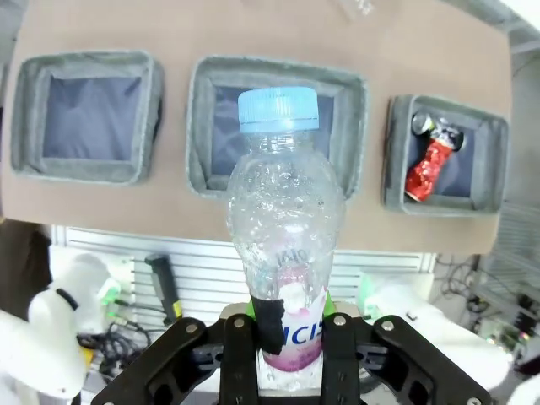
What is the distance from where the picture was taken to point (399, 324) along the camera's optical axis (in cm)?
9.8

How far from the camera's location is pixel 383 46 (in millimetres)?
531

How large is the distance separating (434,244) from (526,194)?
1.802m

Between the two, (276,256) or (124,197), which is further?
(124,197)

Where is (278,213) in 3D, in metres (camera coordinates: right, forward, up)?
(0.001, 0.095, -0.002)

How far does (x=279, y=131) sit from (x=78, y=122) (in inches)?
21.62

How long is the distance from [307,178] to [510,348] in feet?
8.073

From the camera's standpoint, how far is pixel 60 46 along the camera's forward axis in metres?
0.449

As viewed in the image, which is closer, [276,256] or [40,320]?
[276,256]

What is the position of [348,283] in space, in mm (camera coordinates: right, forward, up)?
(197, 768, -200)

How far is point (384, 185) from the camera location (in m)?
0.580

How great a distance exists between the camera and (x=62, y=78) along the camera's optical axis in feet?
1.502

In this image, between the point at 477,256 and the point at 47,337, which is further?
the point at 477,256

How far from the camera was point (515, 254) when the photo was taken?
146.9 cm

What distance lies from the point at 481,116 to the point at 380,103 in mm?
248

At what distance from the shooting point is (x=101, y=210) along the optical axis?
52.3 cm

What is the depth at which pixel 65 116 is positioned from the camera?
18.70 inches

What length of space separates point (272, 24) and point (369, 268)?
62.1 cm

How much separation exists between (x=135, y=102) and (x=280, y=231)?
1.665ft

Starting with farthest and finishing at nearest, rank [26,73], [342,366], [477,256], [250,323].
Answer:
[477,256] → [26,73] → [250,323] → [342,366]

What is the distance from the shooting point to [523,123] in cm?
157.3

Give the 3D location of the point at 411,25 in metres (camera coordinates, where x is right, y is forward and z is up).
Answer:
(0.295, 0.528, 0.388)

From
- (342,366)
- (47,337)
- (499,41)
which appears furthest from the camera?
(499,41)
